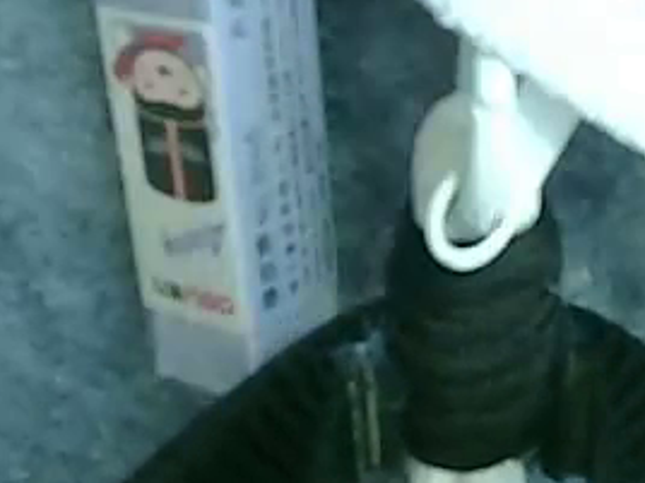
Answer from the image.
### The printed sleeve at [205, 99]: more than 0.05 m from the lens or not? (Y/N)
Y

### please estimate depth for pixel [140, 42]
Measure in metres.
About 0.109 m from the camera.

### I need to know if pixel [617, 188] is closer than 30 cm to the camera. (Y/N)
Y

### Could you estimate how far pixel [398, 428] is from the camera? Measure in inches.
It's 4.6 in away.

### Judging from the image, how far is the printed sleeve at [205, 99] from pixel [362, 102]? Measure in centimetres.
Best guess: 2.1 cm.

